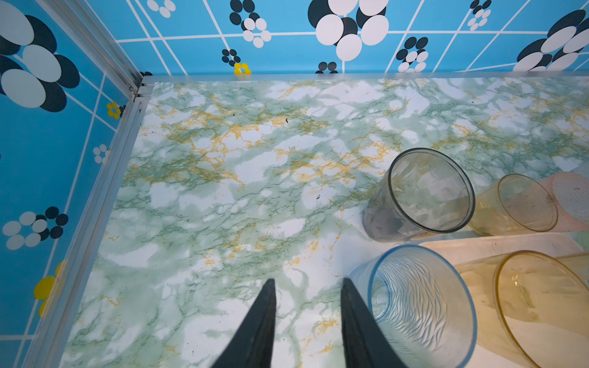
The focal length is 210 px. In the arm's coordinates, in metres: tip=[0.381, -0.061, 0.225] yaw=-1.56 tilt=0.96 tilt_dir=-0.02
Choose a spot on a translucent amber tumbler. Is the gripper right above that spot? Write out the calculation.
Translucent amber tumbler: at (530, 298)
Where the gripper would land: (298, 290)
Gap right in the image: about 0.219 m
Gap up in the image: about -0.010 m
Image right, in the arm's axes = (cos(yaw), sin(yaw)) = (cos(-1.56), sin(-1.56)) = (0.011, -1.000)
Image up, in the arm's axes = (-sin(yaw), cos(yaw)) = (1.000, 0.011)
Move = gap right * image right + gap up * image up = 0.219 * (0.011, -1.000) + (-0.010) * (1.000, 0.011) = (-0.008, -0.219) m
Target = tip + move = (0.381, -0.061) + (-0.008, -0.219) = (0.373, -0.280) m
Length of the move = sqrt((-0.008)^2 + (-0.219)^2) = 0.219 m
Lined up (within 0.02 m)? 0.219 >= 0.02, so no
